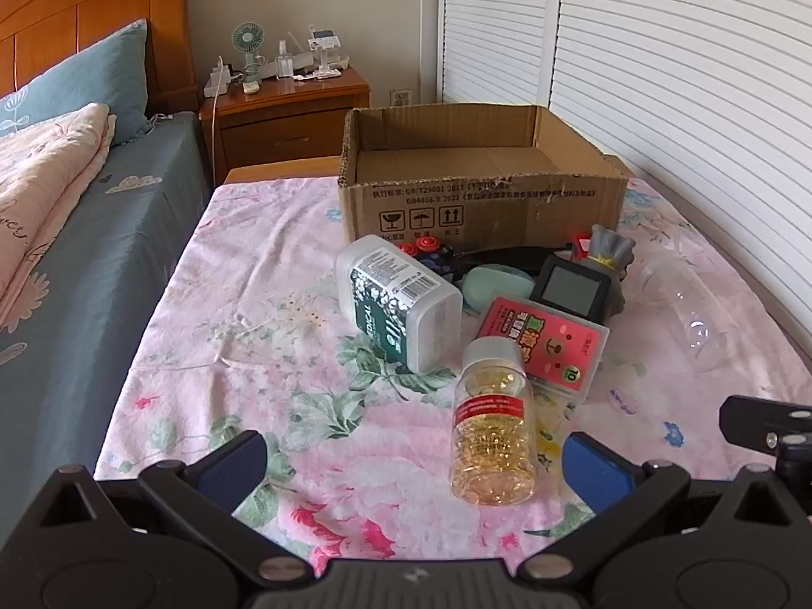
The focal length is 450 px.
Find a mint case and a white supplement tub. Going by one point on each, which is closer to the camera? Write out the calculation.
Mint case: pixel (497, 285), depth ≈ 33.7 cm
White supplement tub: pixel (397, 303), depth ≈ 26.9 cm
Comparison: 26.9 < 33.7
Closer: white supplement tub
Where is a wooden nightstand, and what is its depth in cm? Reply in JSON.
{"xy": [293, 109], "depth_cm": 110.6}
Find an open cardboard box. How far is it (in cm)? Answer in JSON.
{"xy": [482, 206], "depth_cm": 36.3}
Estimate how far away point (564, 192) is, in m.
0.359
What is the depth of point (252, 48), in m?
1.130
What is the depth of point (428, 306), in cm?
26.2
